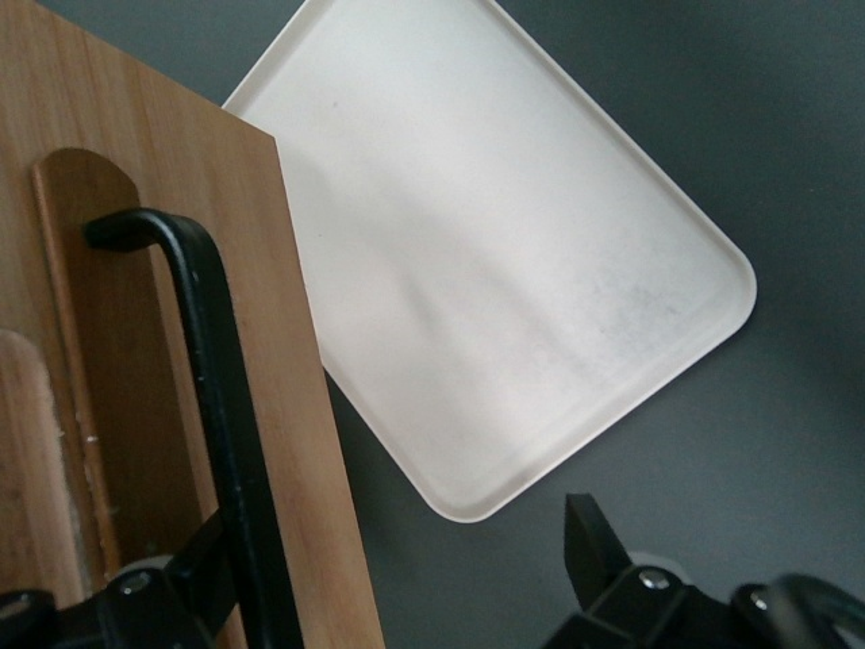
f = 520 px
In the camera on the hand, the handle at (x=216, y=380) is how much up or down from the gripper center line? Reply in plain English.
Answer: Seen from the wrist camera, the handle at (x=216, y=380) sits off the gripper axis vertically, at 4.4 cm up.
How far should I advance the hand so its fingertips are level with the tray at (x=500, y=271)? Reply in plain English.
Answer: The approach depth from the fingertips to the tray at (x=500, y=271) is about 22.1 cm.
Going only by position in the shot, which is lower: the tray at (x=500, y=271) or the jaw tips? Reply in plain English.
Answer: The jaw tips are lower in the shot.
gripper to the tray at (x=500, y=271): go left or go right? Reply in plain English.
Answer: Relative to my fingers, the tray at (x=500, y=271) is on my right.
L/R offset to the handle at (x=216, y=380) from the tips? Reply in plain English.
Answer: Centering the tool tip on the handle at (x=216, y=380) calls for a sideways translation of 4.2 cm left.
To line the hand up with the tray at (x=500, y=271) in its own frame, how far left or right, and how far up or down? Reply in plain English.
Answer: In the gripper's frame, pointing the fingers straight at the tray at (x=500, y=271) calls for a shift of 5.2 cm right and 6.3 cm up.
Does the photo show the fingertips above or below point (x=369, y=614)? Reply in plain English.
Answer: In the photo, the fingertips are above point (x=369, y=614).
